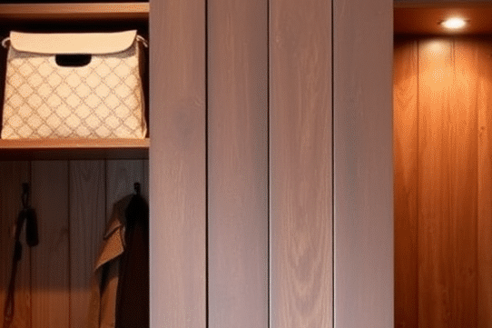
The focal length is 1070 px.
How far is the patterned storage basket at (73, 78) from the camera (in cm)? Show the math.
Endpoints: (4, 85), (144, 84)
Physical size ≈ 35.6 cm
Size in the image = √((144 − 4)² + (85 − 84)²) = 140 px
Depth = focal length × physical size / size in the image = 1070 × 35.6 / 140 = 272.1 cm
